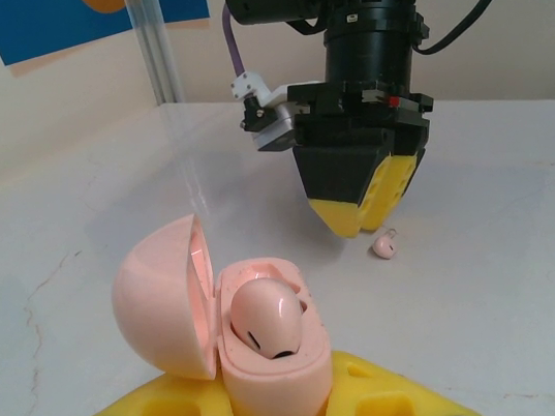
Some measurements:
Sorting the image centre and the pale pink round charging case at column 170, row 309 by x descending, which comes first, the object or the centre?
the centre

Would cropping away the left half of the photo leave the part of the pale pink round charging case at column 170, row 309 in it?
no

